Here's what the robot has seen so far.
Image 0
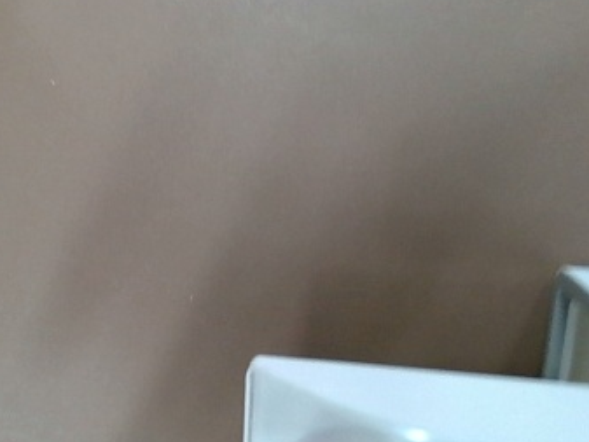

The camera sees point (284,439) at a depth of 30.8 centimeters.
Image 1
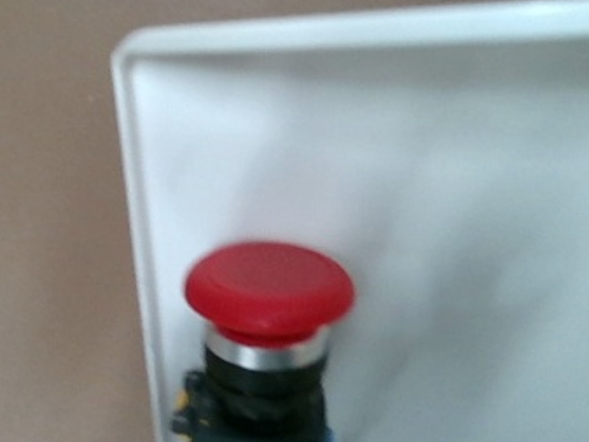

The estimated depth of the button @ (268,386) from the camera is 15.5 centimeters.
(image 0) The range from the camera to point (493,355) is 45.2 centimeters.
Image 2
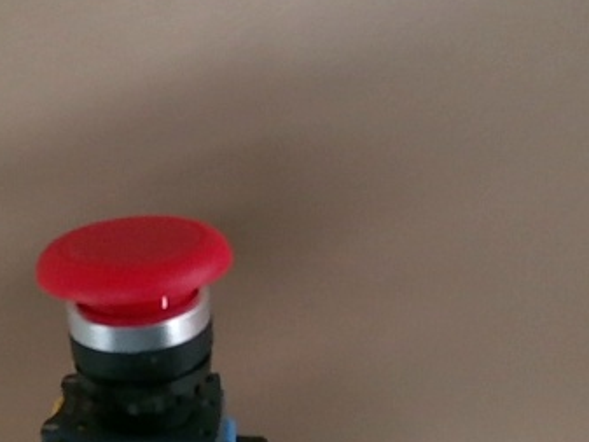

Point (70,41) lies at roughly 36.1 centimeters from the camera.
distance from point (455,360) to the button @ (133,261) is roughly 34.5 centimeters
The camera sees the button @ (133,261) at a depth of 12.7 centimeters.
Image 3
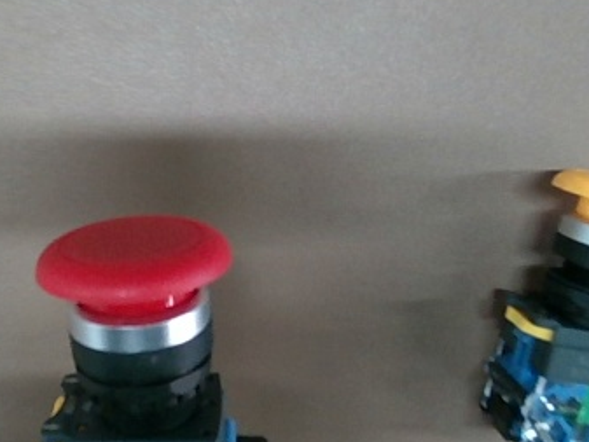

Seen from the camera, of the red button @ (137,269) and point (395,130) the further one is point (395,130).
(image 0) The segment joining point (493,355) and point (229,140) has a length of 21.8 centimeters.
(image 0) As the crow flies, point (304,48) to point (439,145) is 10.0 centimeters.
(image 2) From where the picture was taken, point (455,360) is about 43.7 centimeters away.
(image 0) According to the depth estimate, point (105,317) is 45.6 centimeters from the camera.
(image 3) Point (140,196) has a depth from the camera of 19.5 centimeters.
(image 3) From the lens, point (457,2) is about 19.7 centimeters away.
